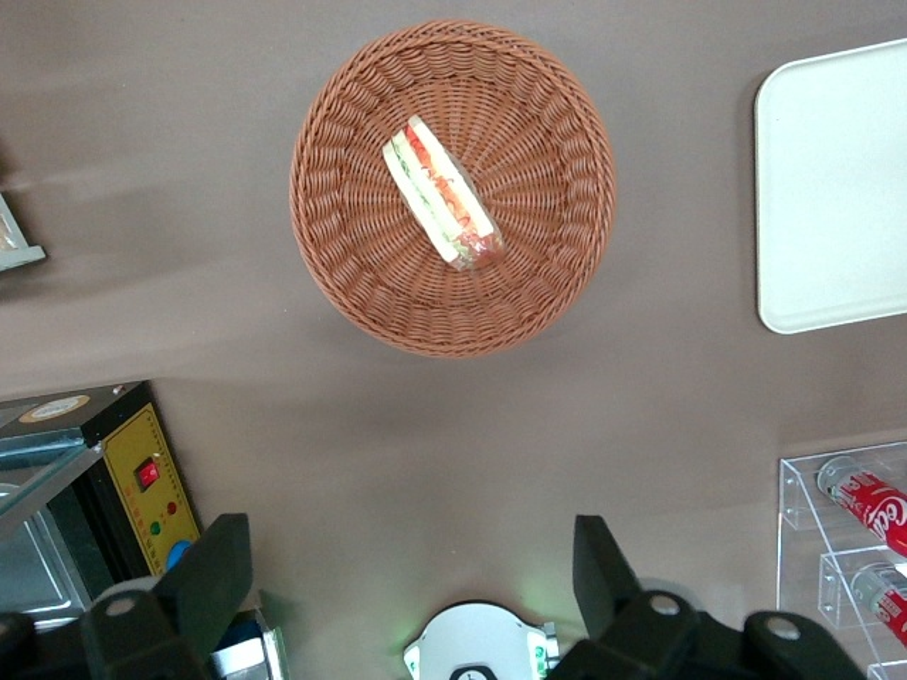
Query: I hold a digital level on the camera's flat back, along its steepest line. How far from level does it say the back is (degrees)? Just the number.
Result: 18
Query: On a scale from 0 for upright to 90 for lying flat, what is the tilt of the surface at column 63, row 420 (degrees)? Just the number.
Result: 1
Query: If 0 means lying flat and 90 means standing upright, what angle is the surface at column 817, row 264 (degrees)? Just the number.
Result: 0
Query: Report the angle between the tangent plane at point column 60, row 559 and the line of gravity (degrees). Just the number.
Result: 84
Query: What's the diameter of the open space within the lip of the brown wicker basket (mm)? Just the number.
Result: 272
